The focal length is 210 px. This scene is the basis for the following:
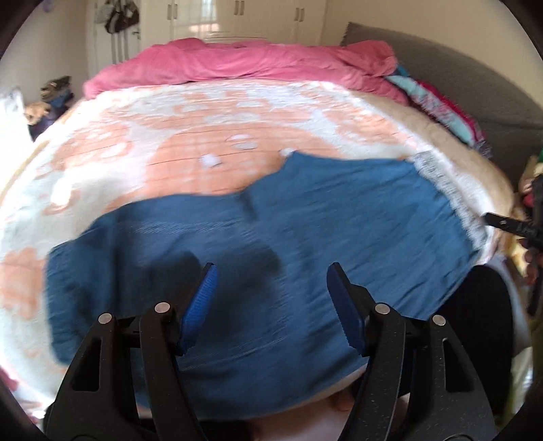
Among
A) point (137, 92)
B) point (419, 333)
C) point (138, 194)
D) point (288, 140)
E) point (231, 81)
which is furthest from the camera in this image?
point (231, 81)

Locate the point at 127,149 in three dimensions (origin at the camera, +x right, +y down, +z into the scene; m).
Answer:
(-0.234, -0.107, 0.267)

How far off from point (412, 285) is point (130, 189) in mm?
329

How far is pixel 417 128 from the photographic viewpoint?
21.93 inches

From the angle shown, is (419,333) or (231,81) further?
(231,81)

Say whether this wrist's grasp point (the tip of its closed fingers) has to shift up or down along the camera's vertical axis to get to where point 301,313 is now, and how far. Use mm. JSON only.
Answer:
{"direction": "down", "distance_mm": 35}

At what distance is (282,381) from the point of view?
10.5 cm

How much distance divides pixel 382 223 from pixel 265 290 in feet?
0.472

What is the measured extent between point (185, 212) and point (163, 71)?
729 mm

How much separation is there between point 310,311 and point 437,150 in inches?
23.07

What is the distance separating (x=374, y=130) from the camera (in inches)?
16.40

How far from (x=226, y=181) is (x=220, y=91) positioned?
0.423 metres

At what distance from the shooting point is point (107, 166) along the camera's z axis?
0.772 ft

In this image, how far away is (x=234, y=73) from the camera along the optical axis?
2.193ft

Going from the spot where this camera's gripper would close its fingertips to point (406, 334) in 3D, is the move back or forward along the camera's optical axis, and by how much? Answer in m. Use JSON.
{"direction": "back", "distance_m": 0.072}

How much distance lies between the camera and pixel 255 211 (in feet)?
0.600

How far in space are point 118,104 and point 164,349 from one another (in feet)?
2.273

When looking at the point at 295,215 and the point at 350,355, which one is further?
the point at 295,215

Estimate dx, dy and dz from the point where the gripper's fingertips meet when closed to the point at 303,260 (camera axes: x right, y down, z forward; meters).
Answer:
(0.026, 0.001, 0.033)

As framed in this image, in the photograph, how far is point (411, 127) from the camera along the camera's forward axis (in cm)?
54.8

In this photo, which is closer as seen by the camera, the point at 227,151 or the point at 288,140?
the point at 227,151

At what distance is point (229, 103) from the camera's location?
0.430 meters

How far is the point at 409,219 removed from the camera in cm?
21.1

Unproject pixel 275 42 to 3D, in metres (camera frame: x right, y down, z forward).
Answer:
(0.051, -2.276, 2.033)

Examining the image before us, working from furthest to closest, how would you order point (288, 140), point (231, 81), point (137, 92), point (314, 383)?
point (231, 81)
point (137, 92)
point (288, 140)
point (314, 383)

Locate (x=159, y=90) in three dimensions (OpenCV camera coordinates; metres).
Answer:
(-0.350, -0.394, 0.496)

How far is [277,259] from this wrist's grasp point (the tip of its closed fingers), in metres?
0.030
